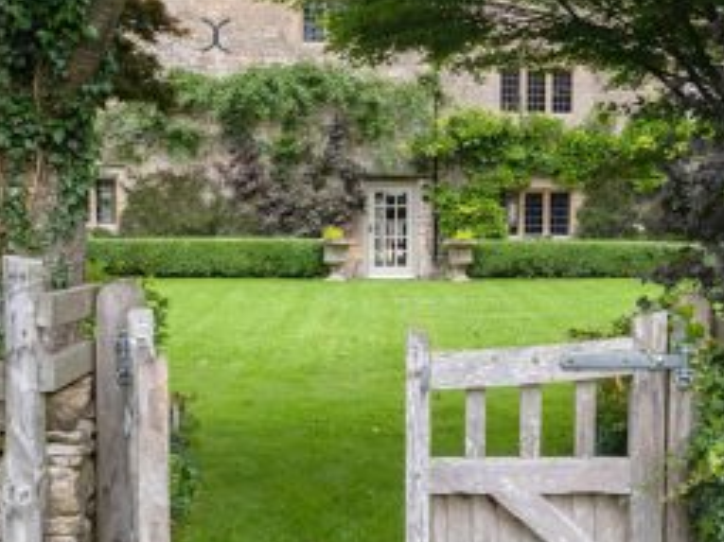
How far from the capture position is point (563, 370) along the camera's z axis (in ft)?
19.4

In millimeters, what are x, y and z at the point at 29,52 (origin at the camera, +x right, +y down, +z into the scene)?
(-1795, -1184, 6867)

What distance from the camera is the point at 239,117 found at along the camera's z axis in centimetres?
2981

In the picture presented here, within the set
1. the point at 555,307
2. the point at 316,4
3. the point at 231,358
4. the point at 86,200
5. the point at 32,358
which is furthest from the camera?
the point at 555,307

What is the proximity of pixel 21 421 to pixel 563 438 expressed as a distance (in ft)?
19.4

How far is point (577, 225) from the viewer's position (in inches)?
1170

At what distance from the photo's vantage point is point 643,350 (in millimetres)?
5930

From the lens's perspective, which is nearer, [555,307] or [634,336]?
[634,336]

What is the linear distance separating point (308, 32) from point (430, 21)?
21.6 meters

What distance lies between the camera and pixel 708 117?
8.49 metres

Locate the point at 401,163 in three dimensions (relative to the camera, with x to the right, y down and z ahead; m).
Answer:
(0.96, -2.57, 29.74)

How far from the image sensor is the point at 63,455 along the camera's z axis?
5.89 meters

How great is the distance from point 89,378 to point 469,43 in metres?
4.94

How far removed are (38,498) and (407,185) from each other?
24.8m

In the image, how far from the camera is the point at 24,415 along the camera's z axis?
5.50 metres

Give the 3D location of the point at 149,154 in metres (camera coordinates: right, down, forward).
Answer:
(-5.02, -2.75, 29.83)

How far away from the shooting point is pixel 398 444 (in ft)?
34.5

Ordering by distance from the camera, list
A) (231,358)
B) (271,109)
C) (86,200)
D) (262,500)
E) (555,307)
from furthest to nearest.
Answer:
(271,109) > (555,307) > (231,358) > (262,500) > (86,200)

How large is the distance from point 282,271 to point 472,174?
5481 millimetres

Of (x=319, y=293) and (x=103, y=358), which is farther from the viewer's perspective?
(x=319, y=293)

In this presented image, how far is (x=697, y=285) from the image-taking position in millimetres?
6049

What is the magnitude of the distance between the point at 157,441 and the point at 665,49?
6.38 meters

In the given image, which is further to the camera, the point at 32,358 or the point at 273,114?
the point at 273,114
